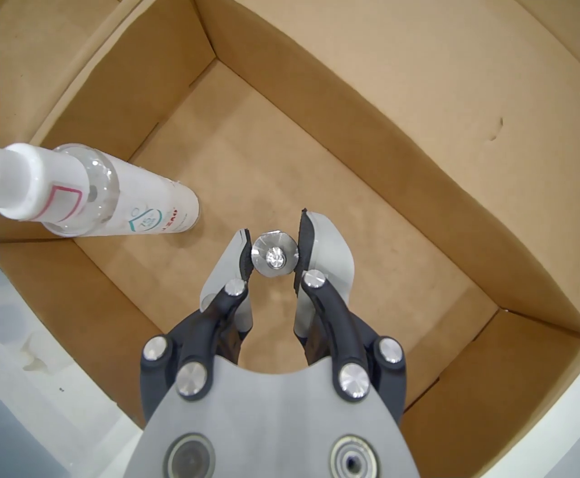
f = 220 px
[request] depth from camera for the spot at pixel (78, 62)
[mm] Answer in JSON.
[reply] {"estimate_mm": 114}
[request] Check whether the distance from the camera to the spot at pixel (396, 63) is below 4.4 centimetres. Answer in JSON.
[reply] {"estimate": false}
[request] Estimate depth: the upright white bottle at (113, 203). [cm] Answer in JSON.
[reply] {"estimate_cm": 9.2}
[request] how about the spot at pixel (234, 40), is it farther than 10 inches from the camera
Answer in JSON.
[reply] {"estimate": false}
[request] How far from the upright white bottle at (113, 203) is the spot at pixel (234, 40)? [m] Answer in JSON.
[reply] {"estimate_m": 0.128}
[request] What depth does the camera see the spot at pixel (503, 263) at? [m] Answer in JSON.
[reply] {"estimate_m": 0.119}
